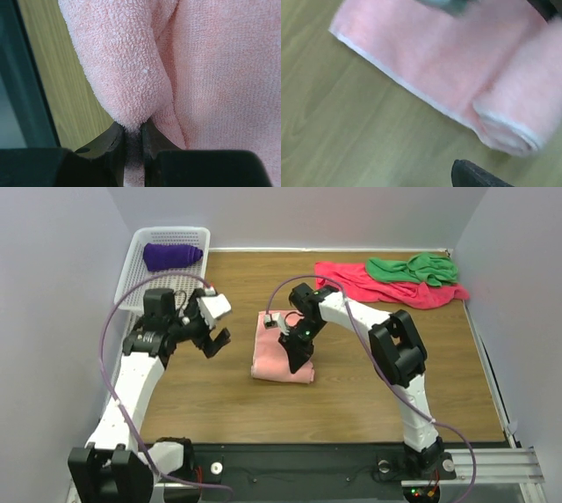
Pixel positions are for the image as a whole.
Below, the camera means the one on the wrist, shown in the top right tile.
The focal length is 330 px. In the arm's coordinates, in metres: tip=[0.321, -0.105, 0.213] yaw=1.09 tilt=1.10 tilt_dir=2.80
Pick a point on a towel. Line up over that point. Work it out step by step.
Towel: at (440, 49)
Spot straight below the gripper: (420, 181)
Error right in the picture: about 0.025 m
Error up in the picture: about 0.138 m
Picture right, in the arm's axes = (cos(yaw), sin(yaw)) = (cos(1.09), sin(1.09)) = (0.462, 0.887)
Picture up, in the arm's axes = (-sin(yaw), cos(yaw)) = (-0.887, 0.462)
Move = error right * picture right + error up * picture up = 0.025 * (0.462, 0.887) + 0.138 * (-0.887, 0.462) = (-0.111, 0.086) m
New position = tip + move = (0.321, -0.105) + (-0.111, 0.086) = (0.210, -0.019) m
Distance to move = sqrt((-0.111)^2 + 0.086^2) = 0.140 m
Already lined up (within 0.02 m)? 0.140 >= 0.02, so no
